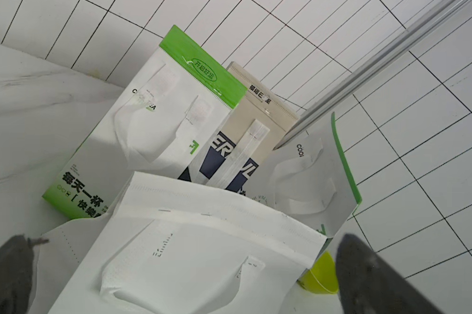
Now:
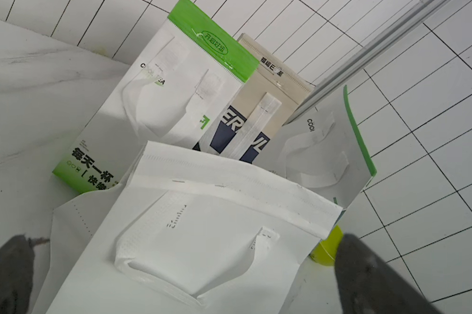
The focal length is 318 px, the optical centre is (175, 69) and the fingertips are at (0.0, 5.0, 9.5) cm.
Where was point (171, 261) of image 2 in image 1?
[156, 291]
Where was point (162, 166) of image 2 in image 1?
[149, 196]
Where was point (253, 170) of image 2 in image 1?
[239, 199]
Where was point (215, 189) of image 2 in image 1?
[201, 218]
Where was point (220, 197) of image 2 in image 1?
[206, 226]
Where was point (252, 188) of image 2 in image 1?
[238, 217]
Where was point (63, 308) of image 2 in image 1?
out of view
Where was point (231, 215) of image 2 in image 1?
[217, 244]
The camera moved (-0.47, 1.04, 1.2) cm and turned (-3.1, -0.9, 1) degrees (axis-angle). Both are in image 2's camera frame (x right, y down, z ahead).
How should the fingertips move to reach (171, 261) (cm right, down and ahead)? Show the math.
In image 1: (156, 291)
Lens distortion: small
With the camera's turn undone = (156, 291) rotated by (3.1, 0.9, -1) degrees = (165, 266)
Shift in x = 165 - 171 = -6 px, too small to triangulate
Depth by eye ≈ 27.5 cm
Right of the camera ≈ -0.4 cm
Down from the camera ≈ 15.6 cm
Offset = (right, down, depth) - fingertips = (-0.4, 15.6, 27.5) - (0.0, 5.0, 9.5) = (-0.4, 10.6, 18.0) cm
Would the fingertips close on that exact spot? no
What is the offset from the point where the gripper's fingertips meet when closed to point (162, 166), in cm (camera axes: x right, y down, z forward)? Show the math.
In image 1: (149, 196)
Lens distortion: small, but non-square pixels can throw off triangulation
Depth by eye ≈ 23.8 cm
Right of the camera ≈ -0.9 cm
Down from the camera ≈ 6.8 cm
Offset = (right, down, depth) - fingertips = (-0.9, 6.8, 23.8) - (0.0, 5.0, 9.5) = (-0.9, 1.8, 14.3) cm
Would the fingertips close on that exact spot? no
